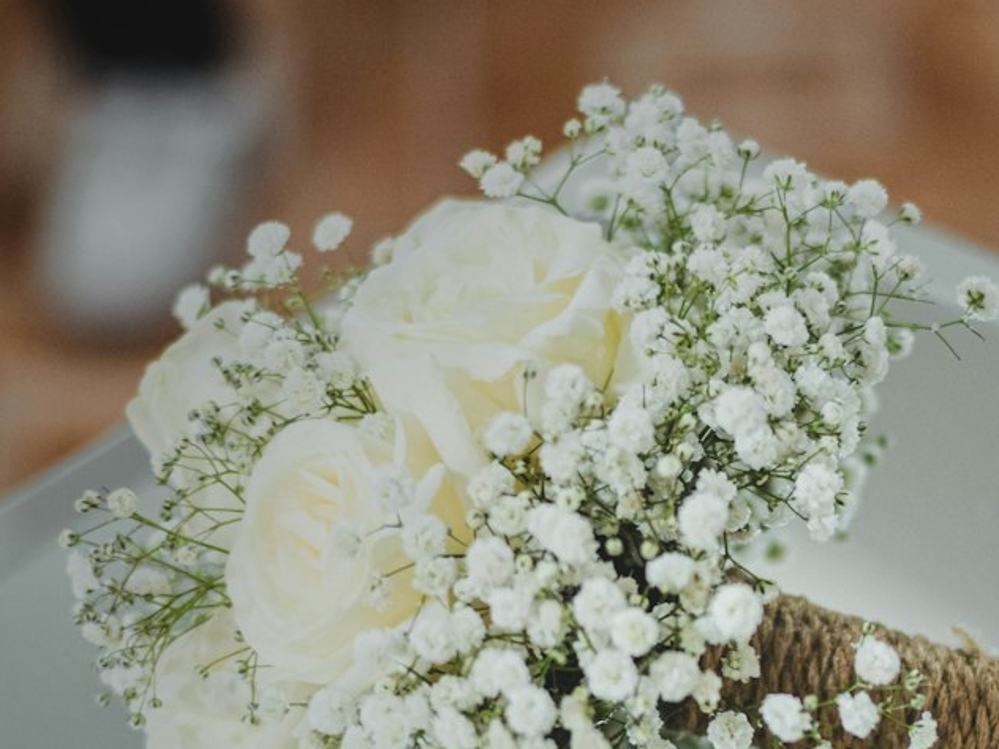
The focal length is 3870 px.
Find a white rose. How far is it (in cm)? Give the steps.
Location: (484, 316)
Edges: (369, 380), (610, 247)
Size in the image = √((610 − 369)² + (380 − 247)²) = 275 px
True size ≈ 5.9 cm
Depth = focal length × true size ÷ size in the image = 3870 × 5.9 ÷ 275 = 83.0 cm
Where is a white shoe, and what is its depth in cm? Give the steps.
Location: (147, 193)
Edges: (70, 326), (228, 67)
Size in the image = √((228 − 70)² + (326 − 67)²) = 303 px
True size ≈ 12.8 cm
Depth = focal length × true size ÷ size in the image = 3870 × 12.8 ÷ 303 = 163.5 cm
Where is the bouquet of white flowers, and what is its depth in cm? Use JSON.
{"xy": [563, 579], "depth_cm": 80.9}
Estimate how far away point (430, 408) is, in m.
0.81
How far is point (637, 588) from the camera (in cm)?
82.8
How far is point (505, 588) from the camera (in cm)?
80.7
